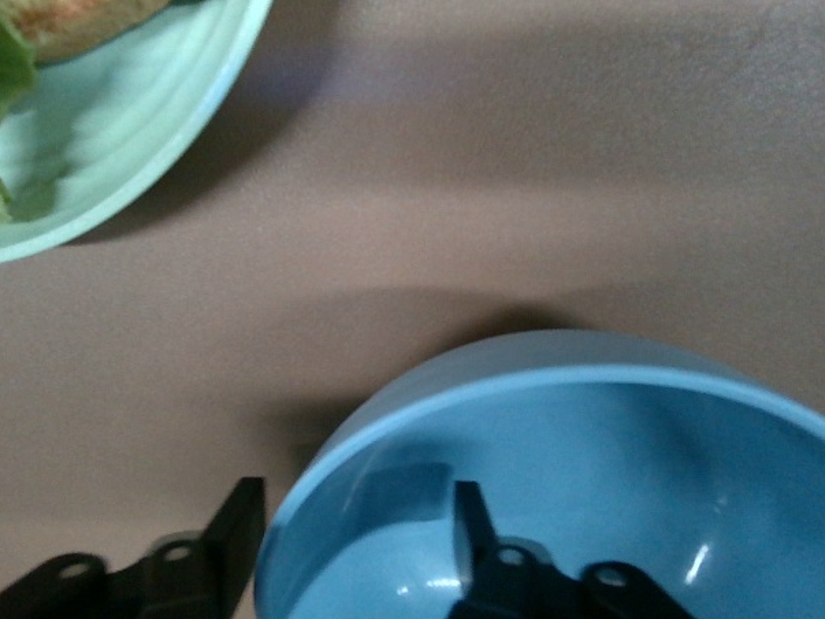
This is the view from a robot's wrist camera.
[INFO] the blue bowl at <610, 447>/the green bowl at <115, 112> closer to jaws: the blue bowl
